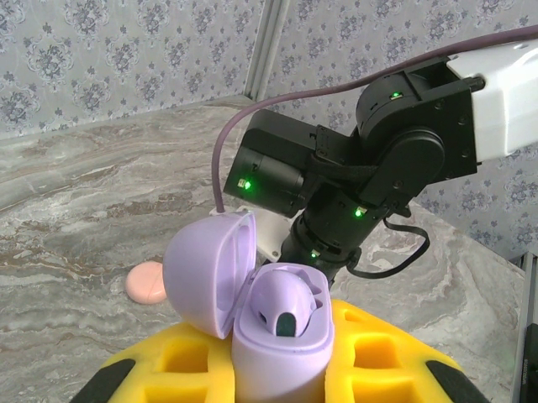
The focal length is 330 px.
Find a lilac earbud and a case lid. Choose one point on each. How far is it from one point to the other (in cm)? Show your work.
Lilac earbud: pixel (282, 302), depth ≈ 6.2 cm
Case lid: pixel (210, 256), depth ≈ 6.1 cm
Difference across the image ≈ 1.6 cm
Depth difference = 6.2 − 6.1 = 0.1 cm
Straight-line distance = √(difference across the image² + depth difference²) = √(1.6² + 0.1²) = 1.6 cm
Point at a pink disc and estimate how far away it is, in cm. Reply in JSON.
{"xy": [145, 285], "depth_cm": 34.2}
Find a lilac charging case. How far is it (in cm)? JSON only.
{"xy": [210, 274], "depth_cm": 5.9}
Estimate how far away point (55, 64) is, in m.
0.496
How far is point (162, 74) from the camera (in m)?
0.657
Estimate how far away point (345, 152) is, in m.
0.244
